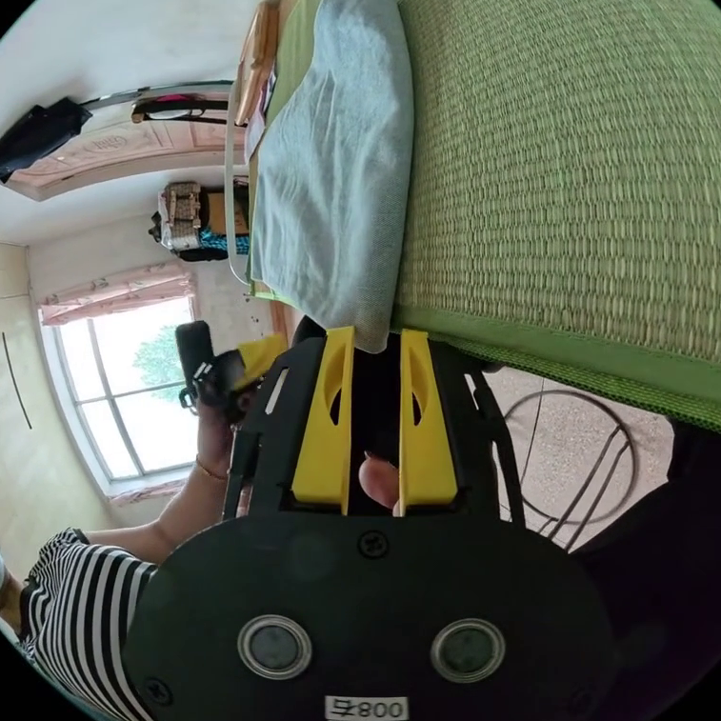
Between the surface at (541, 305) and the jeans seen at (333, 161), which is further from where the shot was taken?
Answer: The jeans seen at (333, 161)
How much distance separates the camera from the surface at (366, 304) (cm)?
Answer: About 26.2 centimeters
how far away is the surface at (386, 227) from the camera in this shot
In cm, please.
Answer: About 22.6 centimeters
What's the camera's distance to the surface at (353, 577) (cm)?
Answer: About 4.3 centimeters
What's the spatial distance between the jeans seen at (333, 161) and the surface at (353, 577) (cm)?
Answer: About 38.0 centimeters
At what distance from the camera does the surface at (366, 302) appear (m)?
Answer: About 0.261 meters
